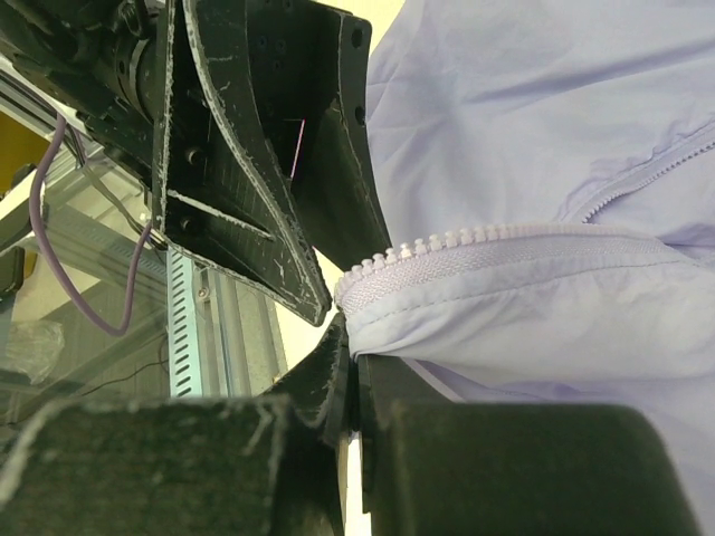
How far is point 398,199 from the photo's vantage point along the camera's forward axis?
1.134 ft

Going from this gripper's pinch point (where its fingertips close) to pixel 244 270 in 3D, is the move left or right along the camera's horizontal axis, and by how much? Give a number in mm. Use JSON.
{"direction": "left", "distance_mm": 45}

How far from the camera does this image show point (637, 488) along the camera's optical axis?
0.099 ft

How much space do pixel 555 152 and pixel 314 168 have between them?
0.614ft

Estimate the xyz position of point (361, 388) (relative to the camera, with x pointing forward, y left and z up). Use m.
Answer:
(0.086, 0.000, -0.023)

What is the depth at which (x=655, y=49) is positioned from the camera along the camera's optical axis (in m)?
0.282

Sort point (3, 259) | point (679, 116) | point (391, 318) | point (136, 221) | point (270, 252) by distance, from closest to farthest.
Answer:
point (391, 318) → point (270, 252) → point (679, 116) → point (3, 259) → point (136, 221)

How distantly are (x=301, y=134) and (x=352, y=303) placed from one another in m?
0.120

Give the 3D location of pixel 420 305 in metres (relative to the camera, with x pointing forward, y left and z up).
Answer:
(0.103, -0.014, -0.008)

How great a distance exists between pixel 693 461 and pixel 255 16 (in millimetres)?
268

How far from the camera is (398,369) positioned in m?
0.095

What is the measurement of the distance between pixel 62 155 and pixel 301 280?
79.0 centimetres

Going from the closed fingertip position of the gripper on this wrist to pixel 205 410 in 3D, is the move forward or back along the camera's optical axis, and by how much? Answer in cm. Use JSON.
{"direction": "back", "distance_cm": 11.6}

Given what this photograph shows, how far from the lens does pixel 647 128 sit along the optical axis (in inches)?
10.85

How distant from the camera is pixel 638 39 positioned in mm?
291

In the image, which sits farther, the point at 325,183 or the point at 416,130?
the point at 416,130

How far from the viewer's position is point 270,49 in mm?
177

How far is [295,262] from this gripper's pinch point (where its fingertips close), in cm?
3.1

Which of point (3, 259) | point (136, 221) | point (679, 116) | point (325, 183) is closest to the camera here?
point (325, 183)

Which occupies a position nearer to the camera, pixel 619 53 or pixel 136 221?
pixel 619 53

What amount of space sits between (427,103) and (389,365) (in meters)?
0.319

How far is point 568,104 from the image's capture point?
30.6 centimetres

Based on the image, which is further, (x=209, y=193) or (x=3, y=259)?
(x=3, y=259)

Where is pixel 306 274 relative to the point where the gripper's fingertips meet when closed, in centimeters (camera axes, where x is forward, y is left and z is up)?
(0.7, 1.7, 1.7)

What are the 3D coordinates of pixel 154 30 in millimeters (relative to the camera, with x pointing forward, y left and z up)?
(193, 92, 108)

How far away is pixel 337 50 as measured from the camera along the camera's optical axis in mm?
182

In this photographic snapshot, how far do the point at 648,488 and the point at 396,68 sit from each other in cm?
39.5
